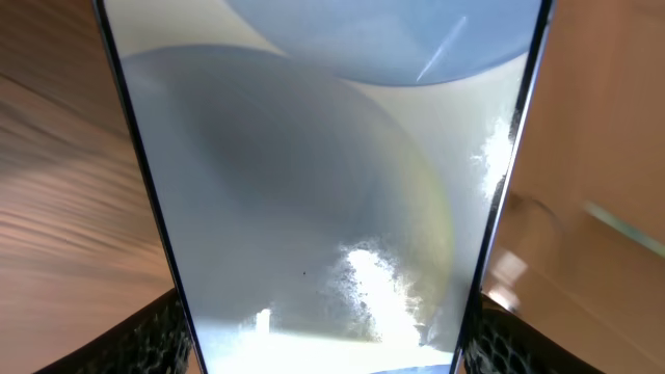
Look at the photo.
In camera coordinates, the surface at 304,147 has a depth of 2.7 in.
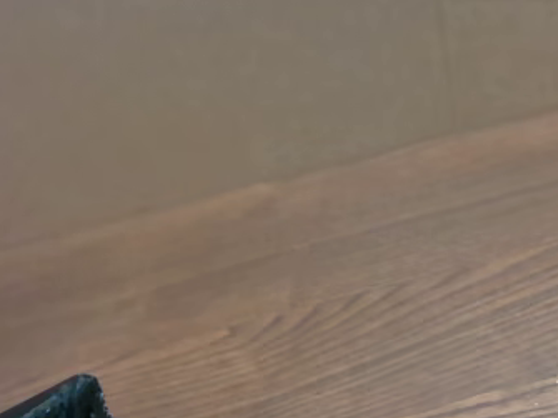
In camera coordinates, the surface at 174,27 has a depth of 22.3 in.
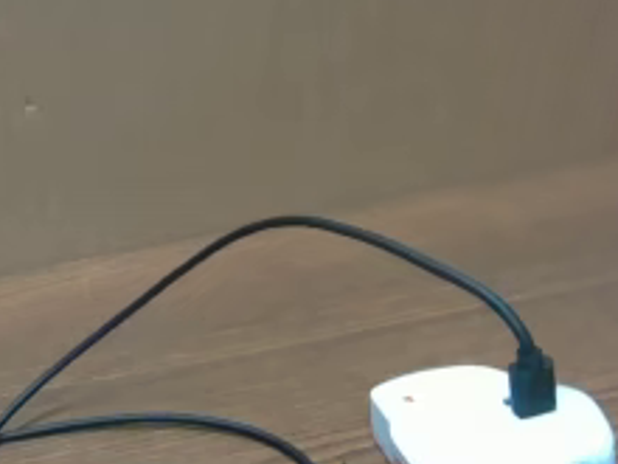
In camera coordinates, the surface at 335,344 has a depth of 19.3 in.
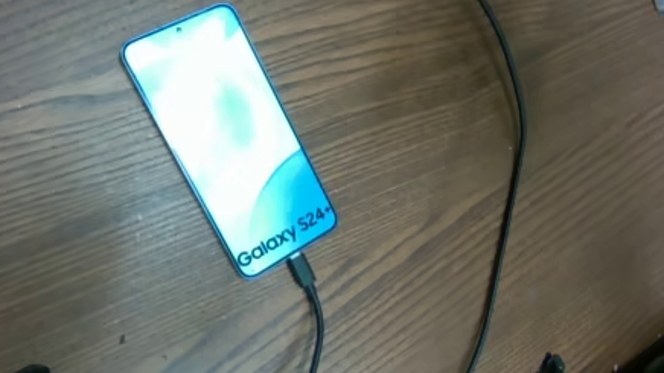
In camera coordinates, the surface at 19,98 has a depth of 10.2 in.
